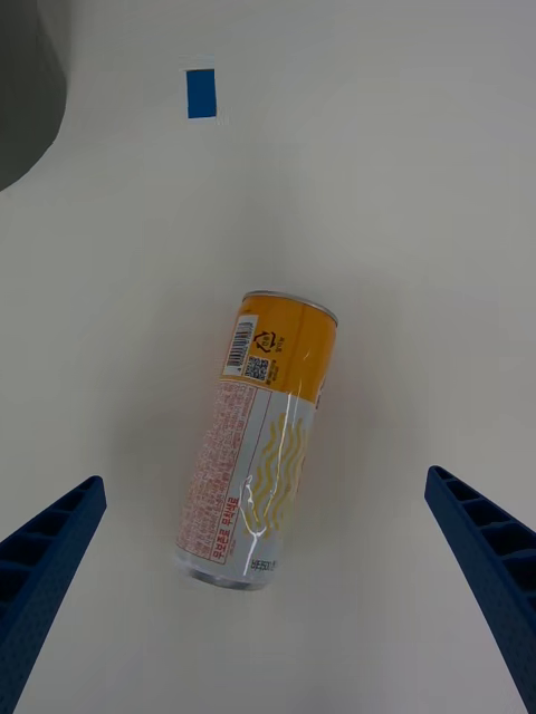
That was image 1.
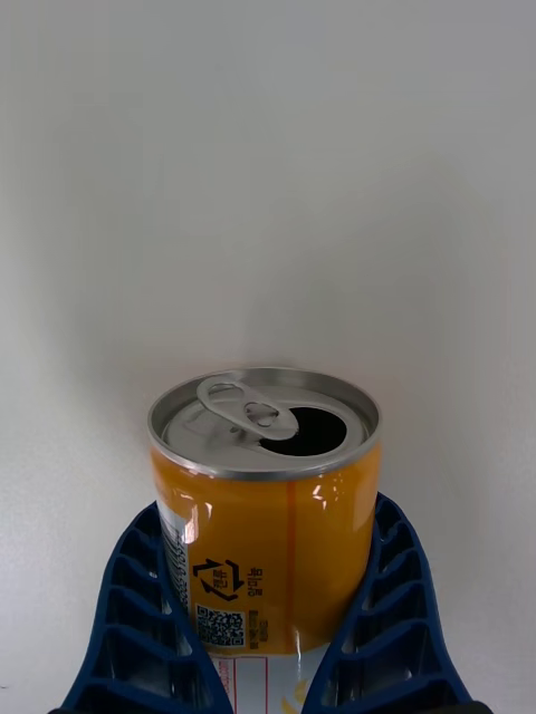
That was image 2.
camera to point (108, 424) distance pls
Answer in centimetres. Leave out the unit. 14.1
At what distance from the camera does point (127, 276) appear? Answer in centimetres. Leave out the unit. 12.4
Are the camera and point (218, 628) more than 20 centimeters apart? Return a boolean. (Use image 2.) False
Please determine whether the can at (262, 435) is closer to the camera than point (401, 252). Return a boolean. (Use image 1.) True
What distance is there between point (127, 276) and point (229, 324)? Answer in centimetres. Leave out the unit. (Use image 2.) 3.2
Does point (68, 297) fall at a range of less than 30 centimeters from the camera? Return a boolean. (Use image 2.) True
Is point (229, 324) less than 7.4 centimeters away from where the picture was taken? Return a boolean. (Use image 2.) False
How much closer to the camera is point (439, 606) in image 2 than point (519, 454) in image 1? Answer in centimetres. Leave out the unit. 9.4
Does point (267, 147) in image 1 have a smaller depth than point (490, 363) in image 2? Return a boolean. False
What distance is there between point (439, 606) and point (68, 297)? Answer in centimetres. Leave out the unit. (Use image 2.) 15.8
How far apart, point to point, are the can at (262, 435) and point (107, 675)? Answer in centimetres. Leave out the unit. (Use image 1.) 15.1
